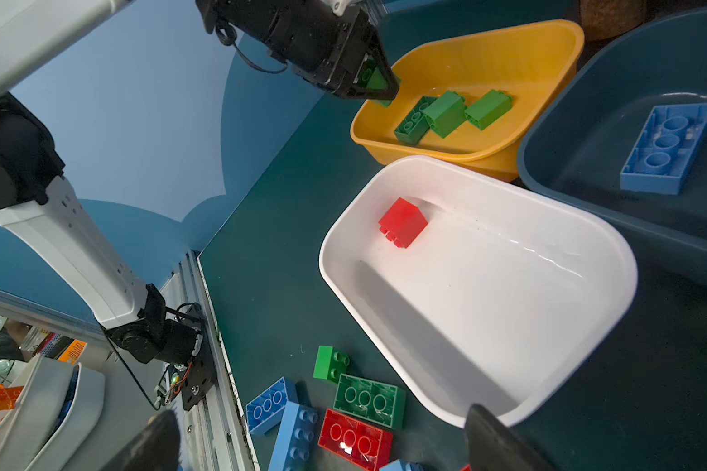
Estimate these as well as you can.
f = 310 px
From the image, the width of the red block @ (401, 223) is estimated at 0.04 m.
In camera coordinates, the long blue brick @ (290, 455) has a depth of 0.30 m.
